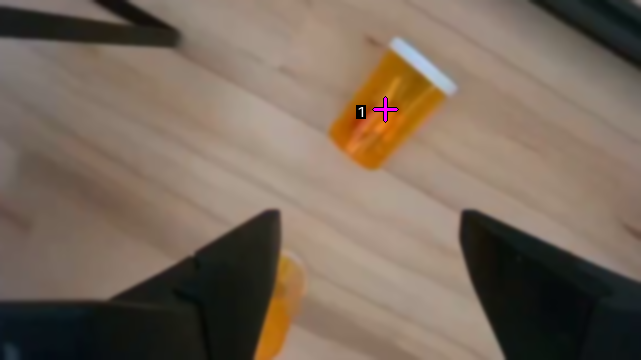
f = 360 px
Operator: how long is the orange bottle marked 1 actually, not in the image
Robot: 75 millimeters
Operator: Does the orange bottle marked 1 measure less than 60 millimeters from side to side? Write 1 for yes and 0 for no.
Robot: 1
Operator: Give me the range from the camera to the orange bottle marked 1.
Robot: 226 millimeters
